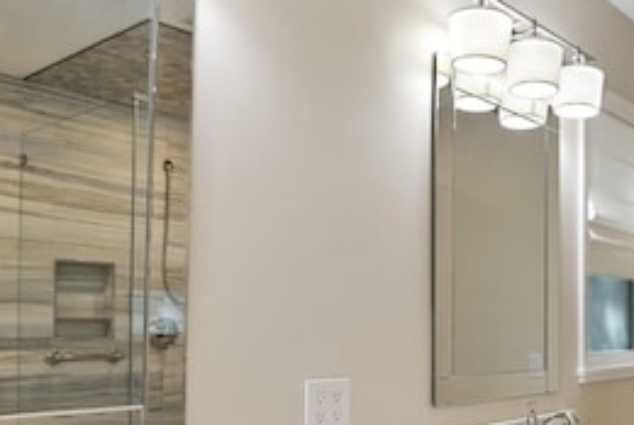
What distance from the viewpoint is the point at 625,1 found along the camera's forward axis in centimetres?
257

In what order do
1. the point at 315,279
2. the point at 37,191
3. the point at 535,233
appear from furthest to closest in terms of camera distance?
the point at 535,233
the point at 315,279
the point at 37,191

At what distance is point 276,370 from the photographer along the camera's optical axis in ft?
4.91

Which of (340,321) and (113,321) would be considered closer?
(113,321)

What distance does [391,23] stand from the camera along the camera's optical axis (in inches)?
71.7

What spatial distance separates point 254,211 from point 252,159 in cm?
10

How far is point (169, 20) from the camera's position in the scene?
1.45 metres

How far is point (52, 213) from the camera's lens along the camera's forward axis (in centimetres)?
128

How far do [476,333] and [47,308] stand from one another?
1.05 meters

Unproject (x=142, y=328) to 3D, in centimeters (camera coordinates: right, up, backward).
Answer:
(-28, -20, -134)

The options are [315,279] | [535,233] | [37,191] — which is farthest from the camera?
[535,233]

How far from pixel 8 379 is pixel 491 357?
3.85ft

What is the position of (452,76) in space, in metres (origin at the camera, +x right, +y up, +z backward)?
(0.35, 0.34, -1.93)

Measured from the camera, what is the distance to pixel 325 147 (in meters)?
1.64

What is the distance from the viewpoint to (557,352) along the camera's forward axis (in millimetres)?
2150

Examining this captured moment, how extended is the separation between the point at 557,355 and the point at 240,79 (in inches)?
49.6

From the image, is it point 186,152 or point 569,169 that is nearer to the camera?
point 186,152

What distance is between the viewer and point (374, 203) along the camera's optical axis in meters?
1.72

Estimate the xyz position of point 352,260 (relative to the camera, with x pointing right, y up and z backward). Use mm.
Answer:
(84, -107, -1657)

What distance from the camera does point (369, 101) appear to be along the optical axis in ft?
5.72

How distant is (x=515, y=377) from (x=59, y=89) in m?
1.32

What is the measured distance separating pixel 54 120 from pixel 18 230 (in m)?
0.19
